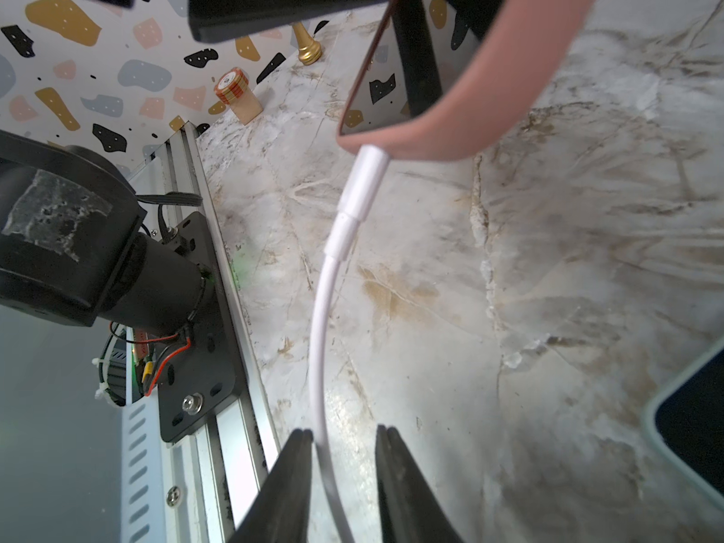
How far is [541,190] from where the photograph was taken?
0.187 meters

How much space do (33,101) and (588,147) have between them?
23.14 inches

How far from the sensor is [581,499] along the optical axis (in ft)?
0.415

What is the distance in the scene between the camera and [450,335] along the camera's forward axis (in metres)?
0.172

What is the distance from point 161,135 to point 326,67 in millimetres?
276

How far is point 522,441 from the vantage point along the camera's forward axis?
141 millimetres

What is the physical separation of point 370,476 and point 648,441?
4.64 inches

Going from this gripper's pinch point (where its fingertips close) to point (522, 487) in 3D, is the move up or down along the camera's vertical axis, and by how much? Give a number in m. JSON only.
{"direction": "down", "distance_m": 0.036}

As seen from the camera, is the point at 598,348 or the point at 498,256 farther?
the point at 498,256

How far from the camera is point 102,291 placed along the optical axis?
6.82 inches

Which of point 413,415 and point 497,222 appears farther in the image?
point 497,222

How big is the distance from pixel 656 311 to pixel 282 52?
0.480m

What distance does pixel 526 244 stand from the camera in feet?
0.581

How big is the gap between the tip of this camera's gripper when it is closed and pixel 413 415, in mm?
76

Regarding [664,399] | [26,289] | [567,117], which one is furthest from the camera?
[567,117]

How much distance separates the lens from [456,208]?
8.02 inches

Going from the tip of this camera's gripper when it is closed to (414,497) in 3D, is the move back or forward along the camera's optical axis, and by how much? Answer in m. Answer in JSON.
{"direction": "back", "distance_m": 0.028}

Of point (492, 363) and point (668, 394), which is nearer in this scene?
point (668, 394)

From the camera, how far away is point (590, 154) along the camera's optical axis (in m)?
0.185

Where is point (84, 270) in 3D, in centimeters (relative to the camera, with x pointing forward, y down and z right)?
(15.9, -0.1, -15.3)

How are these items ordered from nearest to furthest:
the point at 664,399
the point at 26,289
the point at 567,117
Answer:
the point at 664,399
the point at 26,289
the point at 567,117

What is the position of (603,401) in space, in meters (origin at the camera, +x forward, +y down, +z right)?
(0.137, 0.052, 0.103)

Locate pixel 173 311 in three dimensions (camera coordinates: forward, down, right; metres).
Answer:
(0.227, 0.028, -0.145)

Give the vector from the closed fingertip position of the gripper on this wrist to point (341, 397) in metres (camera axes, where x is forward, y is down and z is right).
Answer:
(0.085, 0.019, -0.008)

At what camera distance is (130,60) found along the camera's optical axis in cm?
37.0

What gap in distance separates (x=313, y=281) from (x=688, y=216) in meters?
0.207

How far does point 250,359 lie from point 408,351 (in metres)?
0.116
